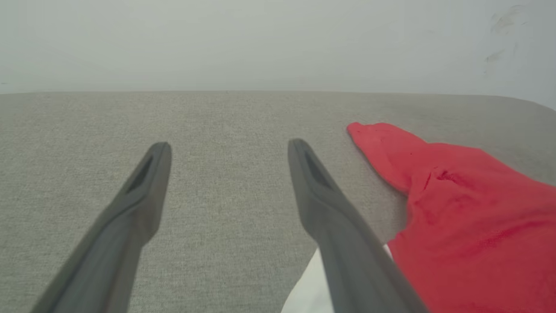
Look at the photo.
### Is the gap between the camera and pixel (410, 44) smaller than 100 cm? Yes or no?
yes

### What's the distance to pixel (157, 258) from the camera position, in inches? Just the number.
8.4

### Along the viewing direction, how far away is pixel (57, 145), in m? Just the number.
0.290

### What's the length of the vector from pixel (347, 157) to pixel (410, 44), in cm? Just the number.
47.1

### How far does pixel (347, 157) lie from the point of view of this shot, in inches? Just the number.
13.4

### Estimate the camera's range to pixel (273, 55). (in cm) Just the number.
61.0

